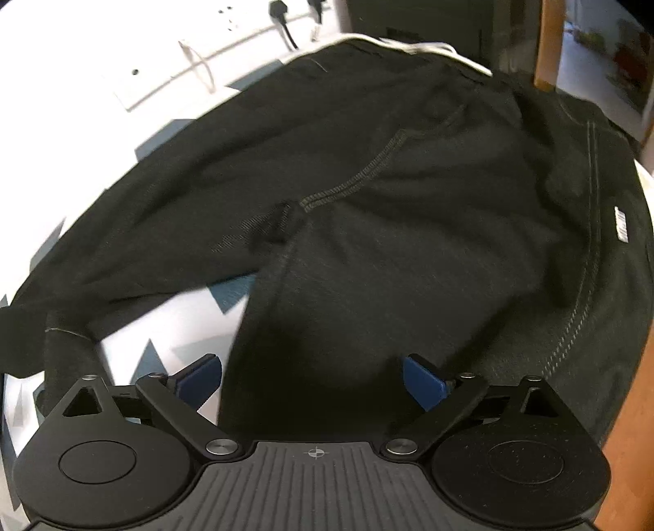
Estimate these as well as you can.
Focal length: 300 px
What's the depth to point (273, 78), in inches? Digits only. 13.1
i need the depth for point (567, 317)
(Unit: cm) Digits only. 12.5
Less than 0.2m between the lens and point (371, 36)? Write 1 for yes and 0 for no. 0
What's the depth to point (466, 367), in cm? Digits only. 13.4
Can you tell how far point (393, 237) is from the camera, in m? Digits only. 0.180
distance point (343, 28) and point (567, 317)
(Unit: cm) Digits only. 62.1
